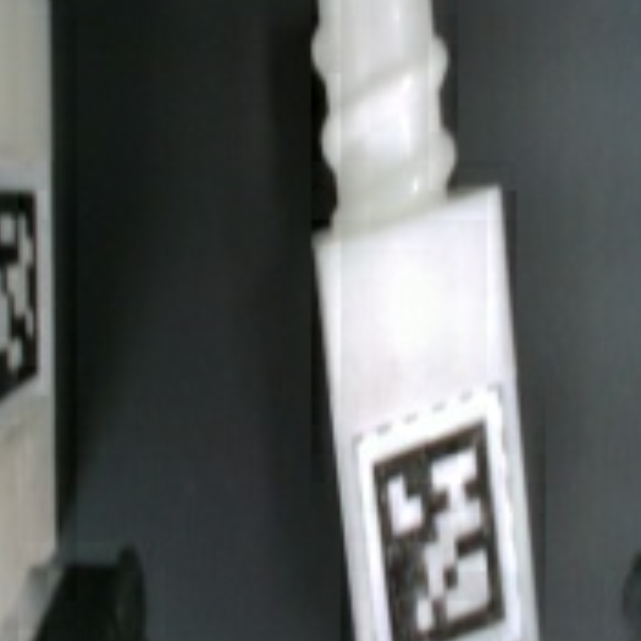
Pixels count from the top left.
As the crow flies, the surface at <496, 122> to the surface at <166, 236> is 2.8in.
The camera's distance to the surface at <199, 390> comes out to 4.8in.
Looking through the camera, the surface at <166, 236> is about 4.7in away.
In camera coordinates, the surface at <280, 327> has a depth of 4.8in.
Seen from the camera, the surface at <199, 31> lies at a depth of 4.6in.
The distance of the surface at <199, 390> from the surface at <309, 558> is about 1.2in.
